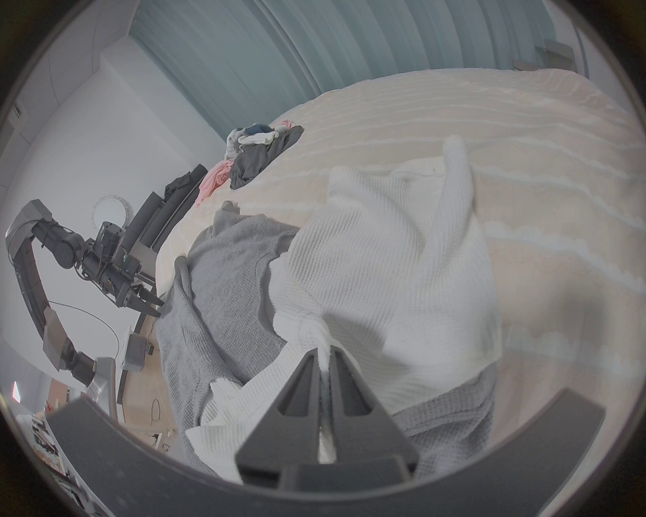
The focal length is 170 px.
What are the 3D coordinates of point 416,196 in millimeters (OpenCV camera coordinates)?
(88, -58, 145)

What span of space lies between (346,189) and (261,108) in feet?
6.372

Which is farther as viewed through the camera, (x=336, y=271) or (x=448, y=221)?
(x=336, y=271)

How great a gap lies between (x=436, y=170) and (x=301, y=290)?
0.585ft

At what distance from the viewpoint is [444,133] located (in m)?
0.189

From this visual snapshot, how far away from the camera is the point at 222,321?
0.612 ft

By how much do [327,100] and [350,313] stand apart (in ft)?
3.443

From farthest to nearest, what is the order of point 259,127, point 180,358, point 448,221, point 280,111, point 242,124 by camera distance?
point 242,124 → point 280,111 → point 259,127 → point 180,358 → point 448,221

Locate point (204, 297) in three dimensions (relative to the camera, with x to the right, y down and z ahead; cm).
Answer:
(-17.7, 5.9, 22.9)

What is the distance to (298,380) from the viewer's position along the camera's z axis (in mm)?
67

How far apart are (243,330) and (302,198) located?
0.193 meters

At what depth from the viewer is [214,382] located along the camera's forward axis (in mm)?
132

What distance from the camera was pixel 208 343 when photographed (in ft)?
0.550

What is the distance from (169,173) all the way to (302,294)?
2.685 metres

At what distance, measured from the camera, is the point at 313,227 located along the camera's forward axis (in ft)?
0.499

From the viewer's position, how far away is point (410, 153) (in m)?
0.195

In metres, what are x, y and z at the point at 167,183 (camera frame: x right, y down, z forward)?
(-1.985, -0.967, 1.671)

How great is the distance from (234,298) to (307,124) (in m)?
0.666

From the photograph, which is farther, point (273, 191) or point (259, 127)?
point (259, 127)

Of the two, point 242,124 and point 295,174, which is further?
point 242,124

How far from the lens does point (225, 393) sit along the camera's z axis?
0.123 meters

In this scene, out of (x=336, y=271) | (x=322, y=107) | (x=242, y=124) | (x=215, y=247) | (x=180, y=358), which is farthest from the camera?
(x=242, y=124)

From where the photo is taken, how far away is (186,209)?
66.60 inches
